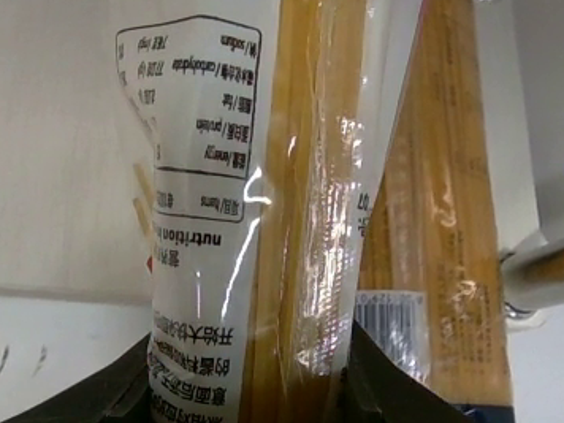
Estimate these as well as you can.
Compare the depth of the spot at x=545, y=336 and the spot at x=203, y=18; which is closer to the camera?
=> the spot at x=203, y=18
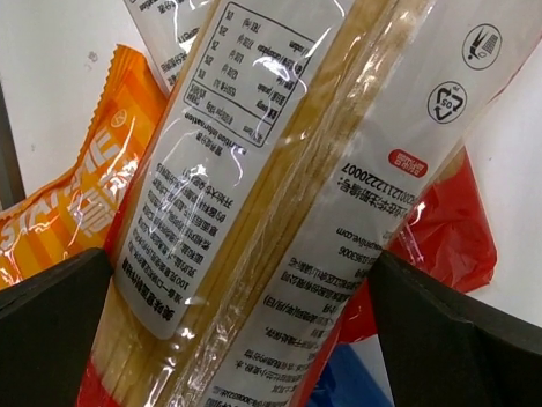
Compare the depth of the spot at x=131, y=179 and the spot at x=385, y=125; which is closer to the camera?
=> the spot at x=385, y=125
